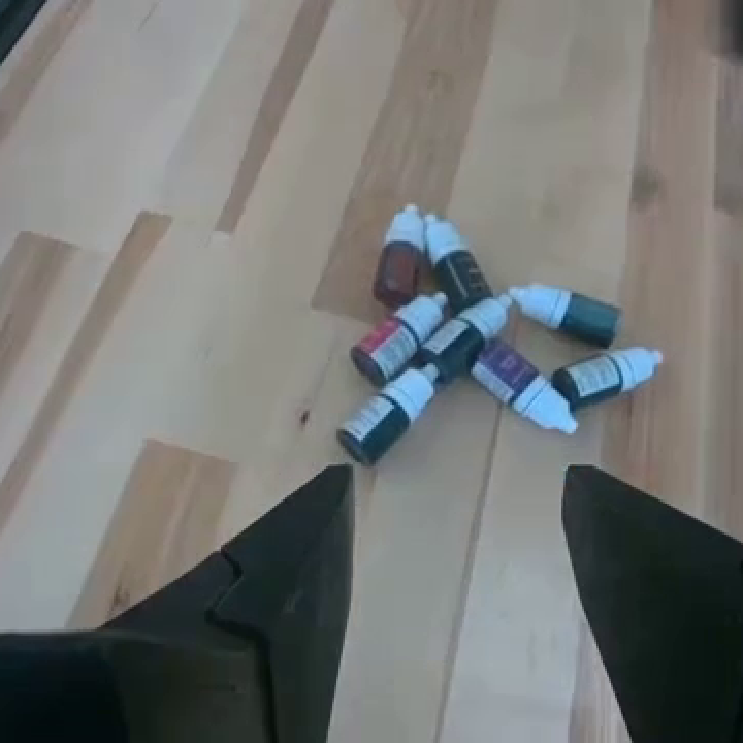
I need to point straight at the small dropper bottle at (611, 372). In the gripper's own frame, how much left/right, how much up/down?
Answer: The gripper should go 8 centimeters right and 4 centimeters down.
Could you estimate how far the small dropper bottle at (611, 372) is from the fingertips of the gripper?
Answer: That's about 18 centimeters.
